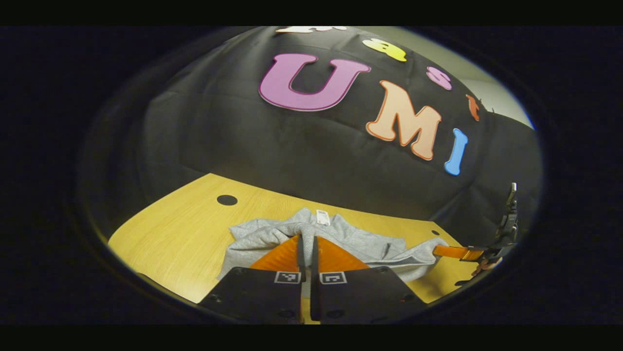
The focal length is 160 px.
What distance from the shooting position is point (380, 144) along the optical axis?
1.677 feet

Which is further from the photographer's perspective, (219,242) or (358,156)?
(358,156)

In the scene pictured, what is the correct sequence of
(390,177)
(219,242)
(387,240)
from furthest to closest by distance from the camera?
(390,177) > (387,240) > (219,242)

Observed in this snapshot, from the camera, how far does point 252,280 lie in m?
0.061

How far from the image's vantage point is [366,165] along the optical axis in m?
0.547

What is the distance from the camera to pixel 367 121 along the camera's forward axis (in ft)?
1.576

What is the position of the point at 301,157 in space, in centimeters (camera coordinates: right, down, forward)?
(-3.6, -9.1, 54.1)

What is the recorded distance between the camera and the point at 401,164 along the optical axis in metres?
0.545

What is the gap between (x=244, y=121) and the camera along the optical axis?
0.479 m

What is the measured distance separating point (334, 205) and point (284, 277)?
560mm

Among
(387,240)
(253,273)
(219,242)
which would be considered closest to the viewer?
(253,273)

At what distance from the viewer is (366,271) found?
71mm

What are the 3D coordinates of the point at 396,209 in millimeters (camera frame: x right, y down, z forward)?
(385, 152, 622)

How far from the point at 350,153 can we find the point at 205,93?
62.0 centimetres

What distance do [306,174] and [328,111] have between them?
0.868 ft

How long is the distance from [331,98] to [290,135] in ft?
0.659

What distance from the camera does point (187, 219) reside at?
252 millimetres

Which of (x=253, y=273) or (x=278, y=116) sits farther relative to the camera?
(x=278, y=116)

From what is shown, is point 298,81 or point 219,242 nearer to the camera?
point 219,242

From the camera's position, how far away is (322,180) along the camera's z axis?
57.1cm

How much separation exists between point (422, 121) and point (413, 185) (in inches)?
12.64

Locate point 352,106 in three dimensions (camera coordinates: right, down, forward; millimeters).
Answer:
(137, -282, 457)

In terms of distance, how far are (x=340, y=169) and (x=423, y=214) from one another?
54.1 cm
